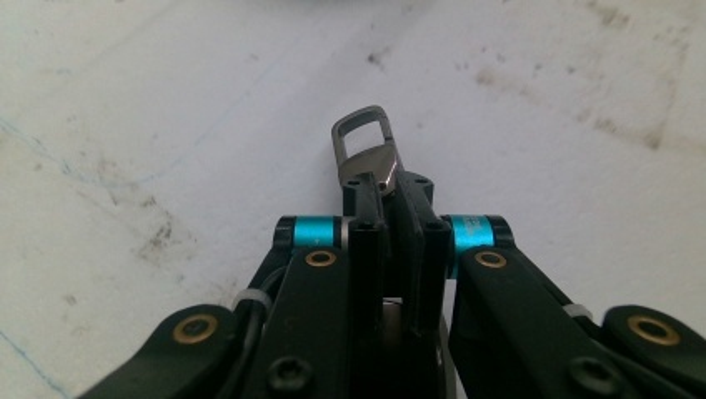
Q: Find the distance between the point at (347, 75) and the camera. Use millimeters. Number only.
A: 168
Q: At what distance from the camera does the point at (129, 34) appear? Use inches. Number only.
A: 7.6
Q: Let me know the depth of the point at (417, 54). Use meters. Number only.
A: 0.172
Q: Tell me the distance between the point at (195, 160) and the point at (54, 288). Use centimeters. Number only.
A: 6.7
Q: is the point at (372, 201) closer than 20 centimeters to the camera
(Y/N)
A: Y
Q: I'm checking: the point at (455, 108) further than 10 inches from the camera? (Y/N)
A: N
